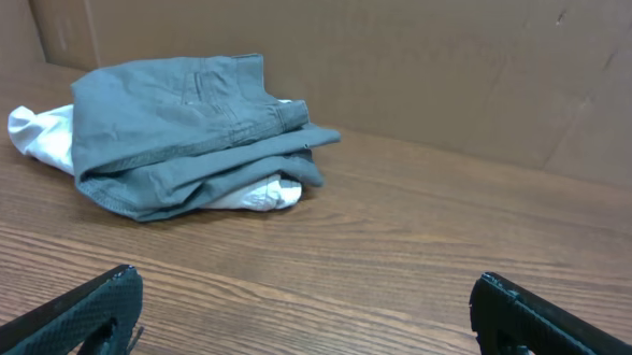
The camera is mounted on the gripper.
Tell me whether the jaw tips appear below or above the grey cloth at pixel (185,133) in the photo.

Below.

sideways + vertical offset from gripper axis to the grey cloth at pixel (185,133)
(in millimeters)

130 mm left and 61 mm down.

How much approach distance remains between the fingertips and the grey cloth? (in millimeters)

270 mm.

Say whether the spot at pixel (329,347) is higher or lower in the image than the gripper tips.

Lower.

